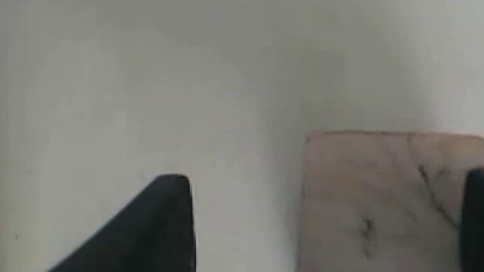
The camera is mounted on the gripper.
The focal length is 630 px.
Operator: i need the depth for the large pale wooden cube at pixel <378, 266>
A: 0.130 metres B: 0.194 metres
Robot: A: 0.130 metres
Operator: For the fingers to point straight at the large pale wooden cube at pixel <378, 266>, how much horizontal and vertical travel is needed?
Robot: 0.010 metres to the right, 0.015 metres down
